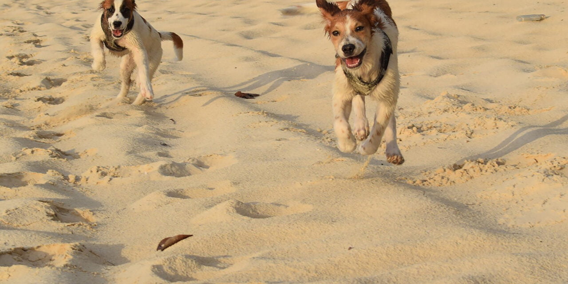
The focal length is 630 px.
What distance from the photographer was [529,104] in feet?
19.4

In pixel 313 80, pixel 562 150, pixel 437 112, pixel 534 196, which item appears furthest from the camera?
pixel 313 80

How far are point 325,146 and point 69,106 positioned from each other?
3.10 metres

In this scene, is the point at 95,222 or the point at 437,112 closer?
the point at 95,222

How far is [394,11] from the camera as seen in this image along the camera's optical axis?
34.6 feet

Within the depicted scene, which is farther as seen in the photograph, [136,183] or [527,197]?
[136,183]

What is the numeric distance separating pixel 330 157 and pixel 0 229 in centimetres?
237

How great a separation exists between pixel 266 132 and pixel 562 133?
7.98ft

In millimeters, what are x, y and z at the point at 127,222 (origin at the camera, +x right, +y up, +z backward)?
(-967, -494, -3902)

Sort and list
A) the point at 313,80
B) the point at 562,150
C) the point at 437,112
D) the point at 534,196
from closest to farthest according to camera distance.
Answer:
the point at 534,196 < the point at 562,150 < the point at 437,112 < the point at 313,80

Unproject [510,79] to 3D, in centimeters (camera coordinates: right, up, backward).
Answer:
(238, 66, -666)

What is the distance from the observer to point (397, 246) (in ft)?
10.4

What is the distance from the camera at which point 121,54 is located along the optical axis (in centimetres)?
706

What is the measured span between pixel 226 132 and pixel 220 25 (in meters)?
5.98

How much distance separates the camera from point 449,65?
294 inches

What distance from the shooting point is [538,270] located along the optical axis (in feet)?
9.13

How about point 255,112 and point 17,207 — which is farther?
point 255,112

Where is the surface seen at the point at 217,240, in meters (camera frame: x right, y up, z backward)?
(-0.36, -0.54, -3.44)

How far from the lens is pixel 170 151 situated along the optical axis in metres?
5.35

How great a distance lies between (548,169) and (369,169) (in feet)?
3.93

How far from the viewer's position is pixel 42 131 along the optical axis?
19.7 ft

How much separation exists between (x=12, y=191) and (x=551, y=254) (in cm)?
337

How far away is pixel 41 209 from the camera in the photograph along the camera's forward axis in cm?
392
